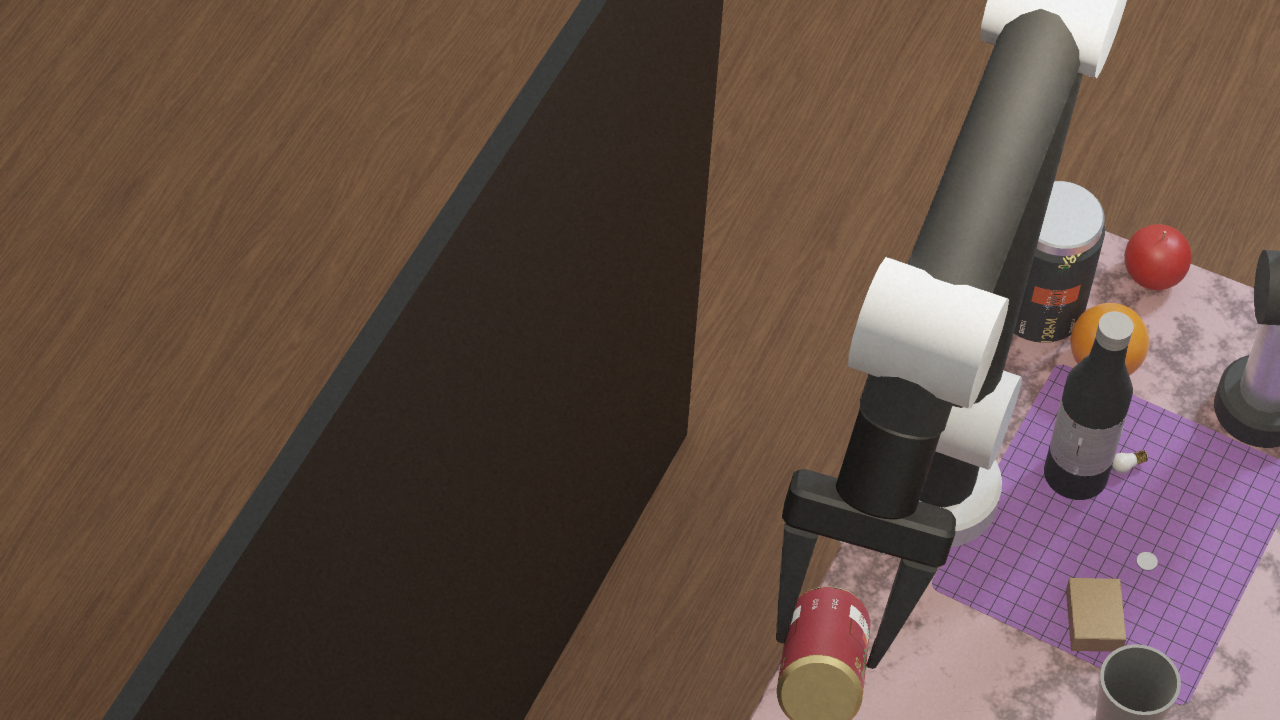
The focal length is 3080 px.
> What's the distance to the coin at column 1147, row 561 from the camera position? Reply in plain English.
In this image, the depth of the coin at column 1147, row 561 is roughly 280 centimetres.
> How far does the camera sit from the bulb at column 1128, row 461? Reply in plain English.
The bulb at column 1128, row 461 is at a depth of 284 centimetres.
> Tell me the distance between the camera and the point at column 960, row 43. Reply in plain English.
The depth of the point at column 960, row 43 is 403 centimetres.
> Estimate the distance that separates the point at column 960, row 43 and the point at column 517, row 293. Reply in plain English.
The vector from the point at column 960, row 43 to the point at column 517, row 293 has a length of 143 centimetres.
